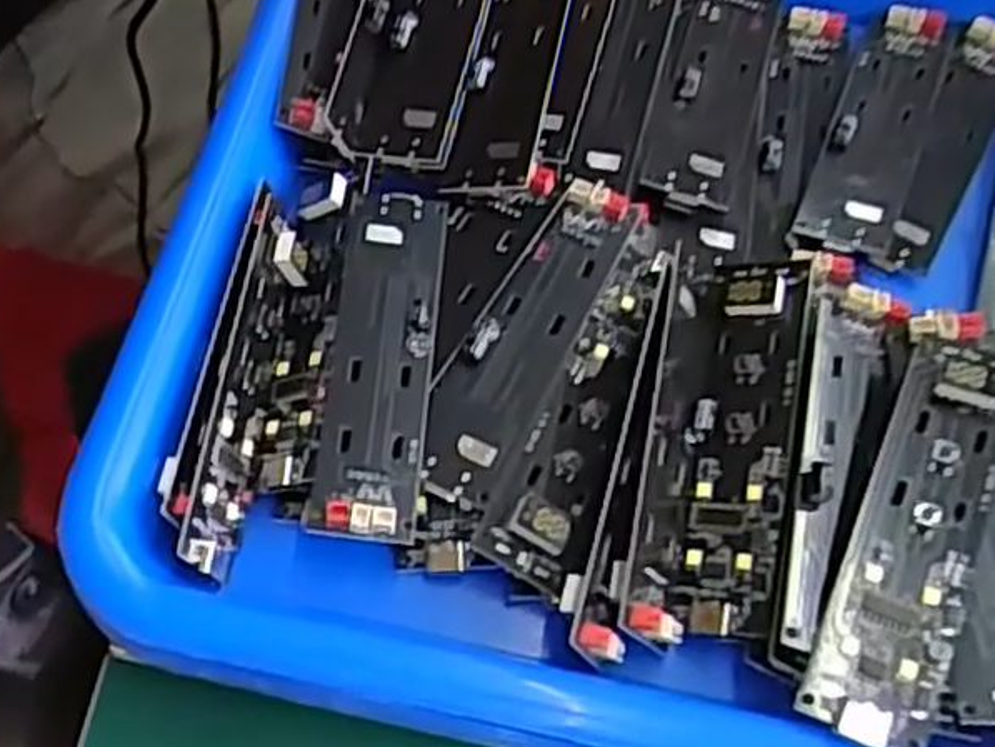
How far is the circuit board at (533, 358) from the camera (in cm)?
27.4
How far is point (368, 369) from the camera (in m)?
0.263
